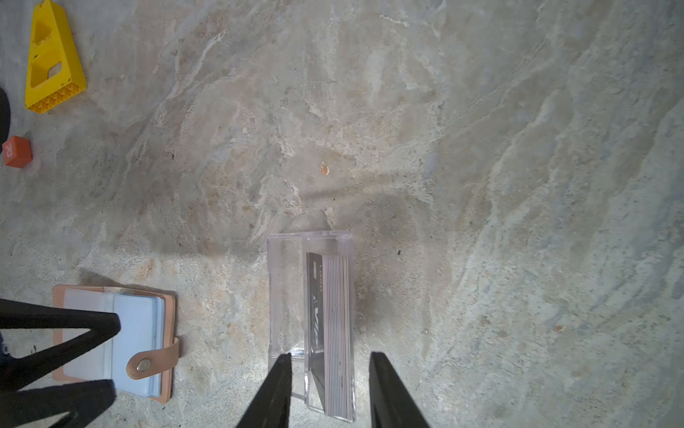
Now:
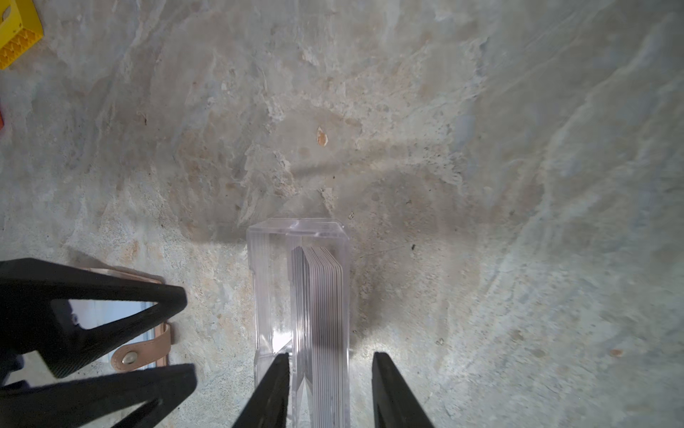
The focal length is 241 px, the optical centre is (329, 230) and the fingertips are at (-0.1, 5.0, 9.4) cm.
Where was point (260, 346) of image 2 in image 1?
[272, 348]
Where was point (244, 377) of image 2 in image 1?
[250, 383]
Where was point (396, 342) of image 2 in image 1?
[389, 335]
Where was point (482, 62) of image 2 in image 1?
[441, 117]
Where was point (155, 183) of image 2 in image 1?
[176, 208]
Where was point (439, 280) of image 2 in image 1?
[421, 278]
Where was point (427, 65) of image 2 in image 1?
[402, 118]
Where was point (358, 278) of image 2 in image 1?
[356, 281]
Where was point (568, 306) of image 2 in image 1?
[519, 293]
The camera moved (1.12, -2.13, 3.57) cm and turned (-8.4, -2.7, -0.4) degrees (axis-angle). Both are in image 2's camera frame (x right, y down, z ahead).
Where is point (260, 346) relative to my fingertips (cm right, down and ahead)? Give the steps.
In image 1: (272, 348)
Lens distortion: small
With the camera's turn undone = (272, 348) rotated by (8.4, 2.7, 0.4) degrees = (286, 306)
Disparity in y = 306 - 346 = -40 px
Pixels from centre = 306 - 230 = 76 px
Depth = (focal length × move down - pixels from centre × move ahead) / disparity = (241 × (-2.13) - 76 × 3.57) / (-40) = (-513.33 - 271.32) / (-40) = -784.65 / (-40) = 19.6 cm
Right of the camera ≈ -5.6 cm
Down from the camera ≈ 8.7 cm
From the fingertips = (right, down, depth) - fingertips = (-5.6, 8.7, 19.6) - (-0.1, 5.0, 9.4) = (-5.5, 3.7, 10.2) cm
Between the fingers? no
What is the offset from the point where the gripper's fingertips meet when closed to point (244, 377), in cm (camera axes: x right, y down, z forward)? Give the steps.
In image 1: (250, 383)
Lens distortion: small
With the camera's turn undone = (250, 383) rotated by (8.4, 2.7, 0.4) degrees = (267, 335)
Disparity in y = 335 - 377 = -42 px
Pixels from centre = 335 - 230 = 105 px
Depth = (focal length × move down - pixels from centre × move ahead) / disparity = (241 × (-2.13) - 105 × 3.57) / (-42) = (-513.33 - 374.85) / (-42) = -888.18 / (-42) = 21.1 cm
Right of the camera ≈ -7.4 cm
Down from the camera ≈ 11.9 cm
From the fingertips = (right, down, depth) - fingertips = (-7.4, 11.9, 21.1) - (-0.1, 5.0, 9.4) = (-7.3, 6.9, 11.7) cm
Between the fingers? no
